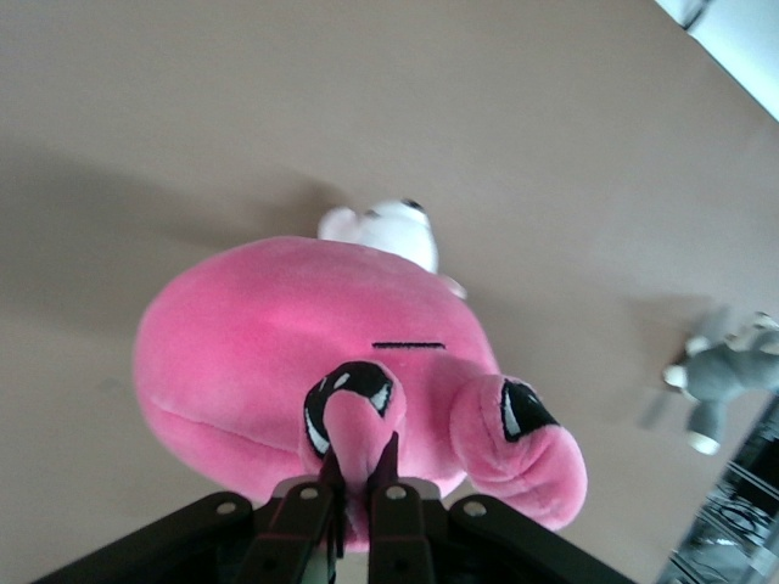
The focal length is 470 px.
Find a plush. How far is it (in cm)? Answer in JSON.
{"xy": [290, 349], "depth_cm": 18.6}
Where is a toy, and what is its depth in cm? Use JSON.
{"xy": [396, 225], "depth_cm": 41.8}
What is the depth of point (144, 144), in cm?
44.5
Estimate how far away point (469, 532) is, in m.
0.103
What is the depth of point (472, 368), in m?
0.197
